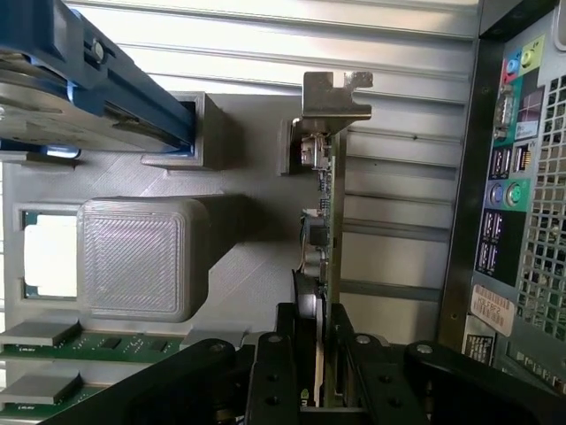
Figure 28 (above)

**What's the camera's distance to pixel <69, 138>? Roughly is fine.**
18 cm

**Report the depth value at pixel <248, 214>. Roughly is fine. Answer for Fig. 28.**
22 cm

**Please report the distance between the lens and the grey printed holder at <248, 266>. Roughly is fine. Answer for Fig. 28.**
22 cm

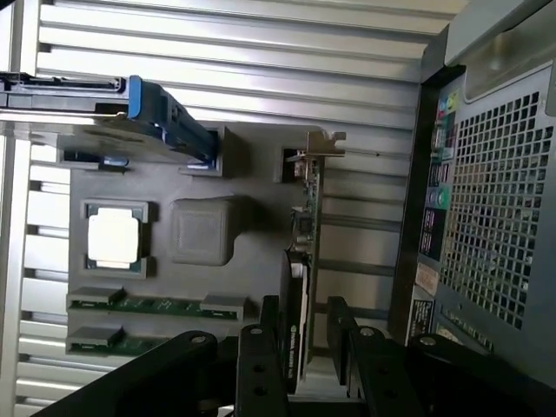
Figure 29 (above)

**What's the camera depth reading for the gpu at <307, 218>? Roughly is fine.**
23 cm

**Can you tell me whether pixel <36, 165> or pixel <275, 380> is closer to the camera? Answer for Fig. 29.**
pixel <275, 380>

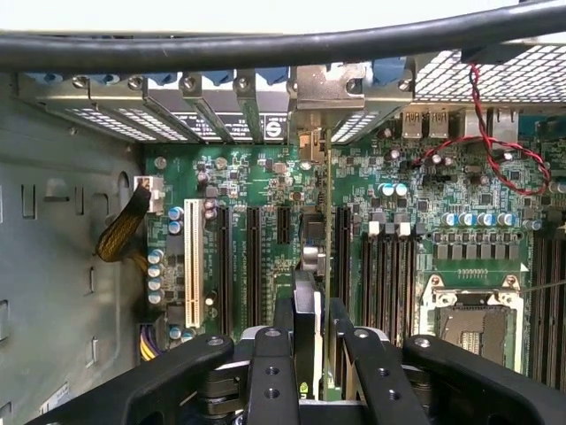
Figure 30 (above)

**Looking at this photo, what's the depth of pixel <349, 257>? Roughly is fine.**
24 cm

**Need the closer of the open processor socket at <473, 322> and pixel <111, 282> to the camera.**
pixel <111, 282>

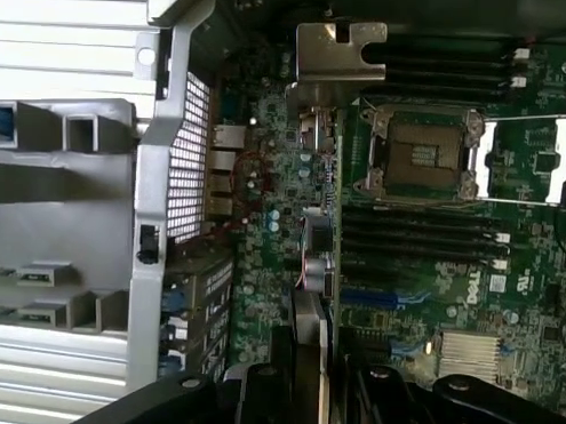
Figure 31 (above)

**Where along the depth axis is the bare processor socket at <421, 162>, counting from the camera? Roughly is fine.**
35 cm

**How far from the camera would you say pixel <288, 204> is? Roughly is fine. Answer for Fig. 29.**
29 cm

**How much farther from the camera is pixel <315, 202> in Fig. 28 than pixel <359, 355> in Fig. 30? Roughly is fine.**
12 cm

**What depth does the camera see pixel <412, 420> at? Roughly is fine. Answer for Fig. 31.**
9 cm

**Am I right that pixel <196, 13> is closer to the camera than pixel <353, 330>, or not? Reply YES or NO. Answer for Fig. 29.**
NO

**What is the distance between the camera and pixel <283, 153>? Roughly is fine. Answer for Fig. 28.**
19 cm

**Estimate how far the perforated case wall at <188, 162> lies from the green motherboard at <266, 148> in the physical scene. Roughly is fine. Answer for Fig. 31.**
9 cm

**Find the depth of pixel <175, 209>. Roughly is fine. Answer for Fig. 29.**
15 cm

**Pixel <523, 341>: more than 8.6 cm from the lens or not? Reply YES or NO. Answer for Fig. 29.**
YES

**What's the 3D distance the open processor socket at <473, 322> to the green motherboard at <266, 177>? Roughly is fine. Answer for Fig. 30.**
18 cm

